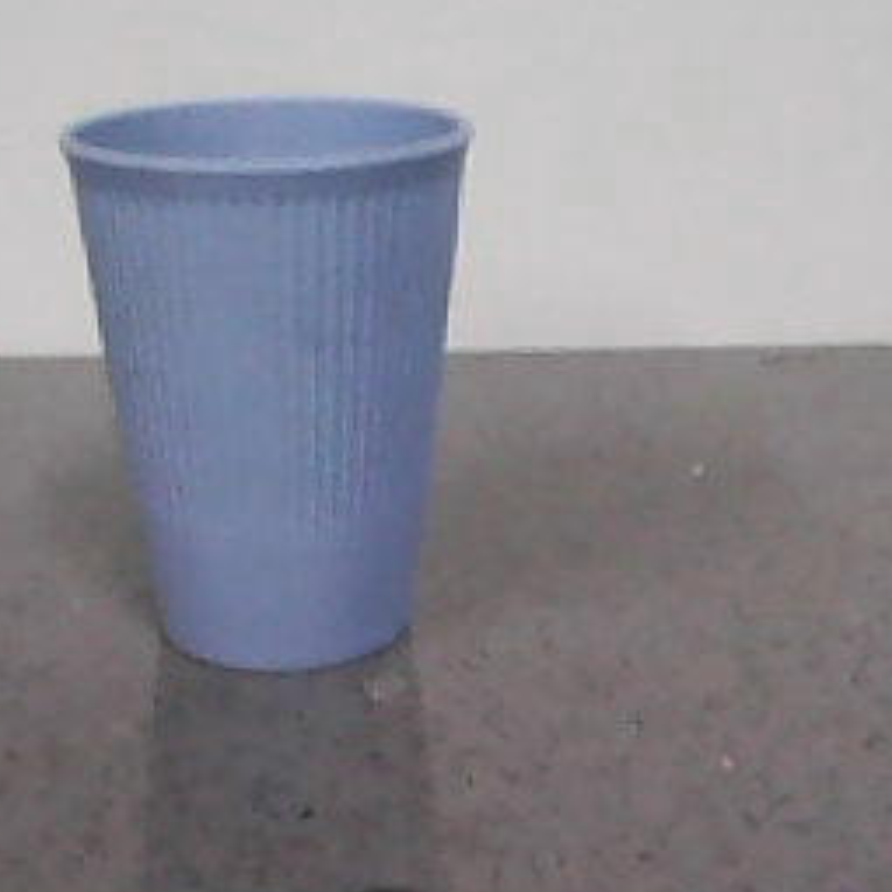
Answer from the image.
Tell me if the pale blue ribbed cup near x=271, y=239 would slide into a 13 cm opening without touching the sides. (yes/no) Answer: yes
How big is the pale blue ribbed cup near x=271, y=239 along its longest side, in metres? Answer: 0.122 m
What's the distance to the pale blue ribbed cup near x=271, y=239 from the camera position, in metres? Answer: 0.305 m
